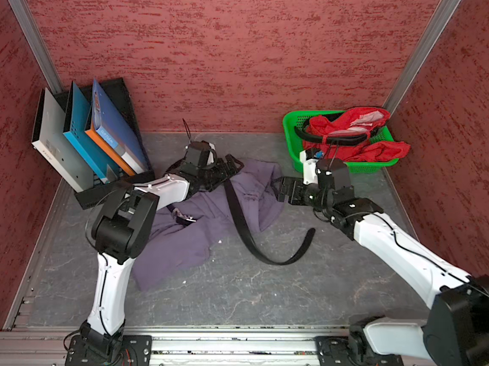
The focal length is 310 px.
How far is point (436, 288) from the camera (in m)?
0.442
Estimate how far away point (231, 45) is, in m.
0.970
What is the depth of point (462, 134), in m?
0.831
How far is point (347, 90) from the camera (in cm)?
110.5
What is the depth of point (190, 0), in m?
0.859
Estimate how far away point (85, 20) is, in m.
0.910
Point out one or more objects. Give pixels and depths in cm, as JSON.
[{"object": "grey white book", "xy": [49, 140], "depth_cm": 83.5}]
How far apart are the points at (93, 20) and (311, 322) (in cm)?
103.9
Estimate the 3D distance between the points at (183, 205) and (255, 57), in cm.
52.8
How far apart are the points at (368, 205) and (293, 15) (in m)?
0.591
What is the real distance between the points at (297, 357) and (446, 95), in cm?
82.9
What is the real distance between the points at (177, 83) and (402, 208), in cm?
90.2
